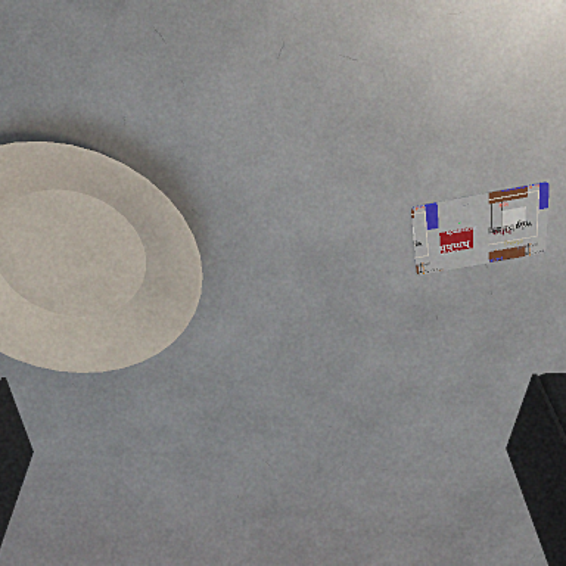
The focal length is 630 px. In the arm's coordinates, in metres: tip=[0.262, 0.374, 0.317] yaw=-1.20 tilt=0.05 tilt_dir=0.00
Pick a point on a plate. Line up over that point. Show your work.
Plate: at (59, 257)
Where the gripper would land: (258, 7)
Offset right in the image ≈ -0.132 m
Offset up in the image ≈ -0.150 m
Image right, in the arm's axes = (cos(yaw), sin(yaw)) = (cos(-1.20), sin(-1.20)) = (0.362, -0.932)
Image up, in the arm's axes = (-sin(yaw), cos(yaw)) = (0.932, 0.362)
Move = offset right × image right + offset up × image up = -0.132 × (0.362, -0.932) + (-0.150) × (0.932, 0.362) = (-0.188, 0.069) m
New position = tip + move = (0.262, 0.374) + (-0.188, 0.069) = (0.074, 0.443) m
Distance to move = √((-0.188)² + 0.069²) = 0.200 m
Lined up before the move (within 0.02 m)? 0.200 ≥ 0.02, so no
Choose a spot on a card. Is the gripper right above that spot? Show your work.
Card: at (481, 227)
Where the gripper would land: (258, 7)
Offset right in the image ≈ 0.142 m
Offset up in the image ≈ -0.135 m
Image right, in the arm's axes = (cos(yaw), sin(yaw)) = (cos(-1.20), sin(-1.20)) = (0.362, -0.932)
Image up, in the arm's axes = (-sin(yaw), cos(yaw)) = (0.932, 0.362)
Move = offset right × image right + offset up × image up = 0.142 × (0.362, -0.932) + (-0.135) × (0.932, 0.362) = (-0.074, -0.181) m
New position = tip + move = (0.262, 0.374) + (-0.074, -0.181) = (0.188, 0.193) m
Distance to move = √((-0.074)² + (-0.181)²) = 0.196 m
Lined up (within 0.02 m)? 0.196 ≥ 0.02, so no
